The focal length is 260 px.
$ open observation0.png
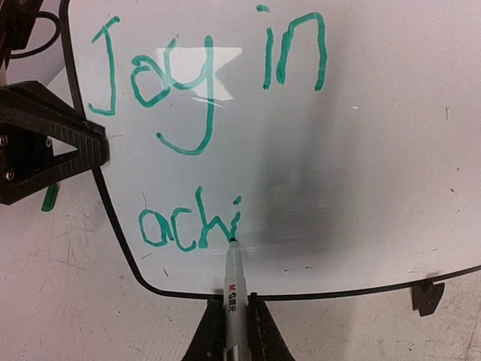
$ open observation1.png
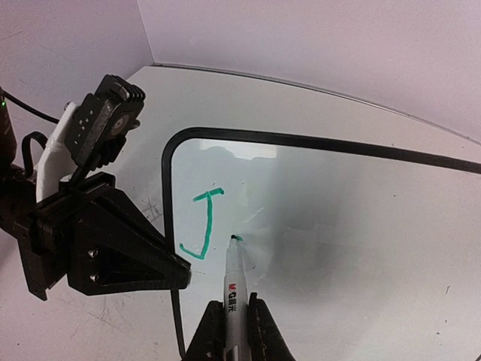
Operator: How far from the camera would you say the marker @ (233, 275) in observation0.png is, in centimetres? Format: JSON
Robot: {"value_cm": 11}
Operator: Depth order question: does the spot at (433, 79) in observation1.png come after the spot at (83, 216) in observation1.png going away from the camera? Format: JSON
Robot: {"value": true}
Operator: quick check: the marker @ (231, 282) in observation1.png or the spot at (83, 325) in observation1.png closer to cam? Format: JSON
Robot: {"value": "marker @ (231, 282) in observation1.png"}
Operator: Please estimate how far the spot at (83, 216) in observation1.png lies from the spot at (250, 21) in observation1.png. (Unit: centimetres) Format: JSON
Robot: {"value_cm": 52}
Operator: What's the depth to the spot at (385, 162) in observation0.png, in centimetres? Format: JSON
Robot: {"value_cm": 11}
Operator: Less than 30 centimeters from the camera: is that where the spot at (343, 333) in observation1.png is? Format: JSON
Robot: {"value": true}
